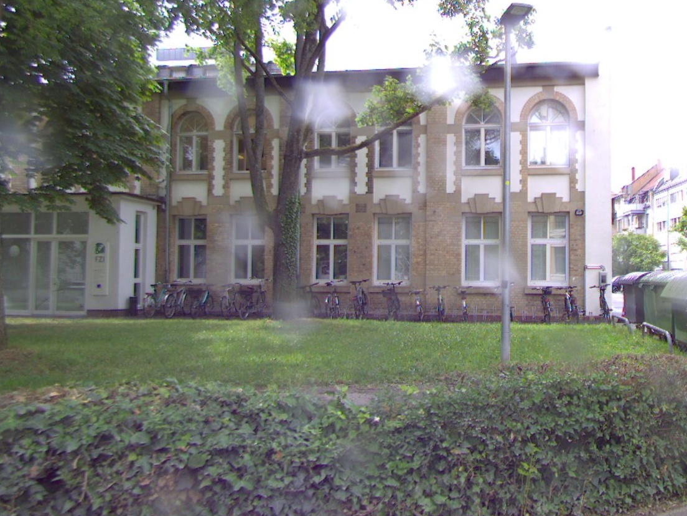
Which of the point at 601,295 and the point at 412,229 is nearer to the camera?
the point at 601,295

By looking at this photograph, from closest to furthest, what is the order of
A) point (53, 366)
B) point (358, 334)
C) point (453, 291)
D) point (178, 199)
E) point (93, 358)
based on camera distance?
point (53, 366)
point (93, 358)
point (358, 334)
point (453, 291)
point (178, 199)

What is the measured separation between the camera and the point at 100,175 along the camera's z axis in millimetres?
14272

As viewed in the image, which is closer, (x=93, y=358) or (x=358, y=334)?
(x=93, y=358)

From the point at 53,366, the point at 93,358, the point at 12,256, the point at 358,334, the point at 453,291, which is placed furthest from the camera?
the point at 12,256

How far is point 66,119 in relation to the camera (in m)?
14.1

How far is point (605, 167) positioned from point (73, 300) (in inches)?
730

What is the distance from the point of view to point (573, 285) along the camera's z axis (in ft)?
54.3

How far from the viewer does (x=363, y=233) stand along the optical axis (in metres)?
20.2

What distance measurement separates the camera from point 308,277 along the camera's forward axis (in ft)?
67.9

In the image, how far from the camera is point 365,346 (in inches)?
375

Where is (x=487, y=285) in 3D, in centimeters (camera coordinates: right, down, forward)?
(457, 82, 1897)

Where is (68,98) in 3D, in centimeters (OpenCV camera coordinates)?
(-647, -364, 1553)

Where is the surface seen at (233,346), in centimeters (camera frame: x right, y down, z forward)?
(-164, 129, 967)

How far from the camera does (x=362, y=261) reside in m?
20.2

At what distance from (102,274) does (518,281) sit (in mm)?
12945

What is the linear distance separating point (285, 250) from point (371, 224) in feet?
19.8

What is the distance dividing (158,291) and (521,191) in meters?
12.0

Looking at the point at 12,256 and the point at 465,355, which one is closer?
the point at 465,355

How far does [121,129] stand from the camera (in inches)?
635

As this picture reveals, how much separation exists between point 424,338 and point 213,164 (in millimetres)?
13533

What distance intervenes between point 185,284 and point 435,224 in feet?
28.8

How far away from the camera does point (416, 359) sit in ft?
27.2
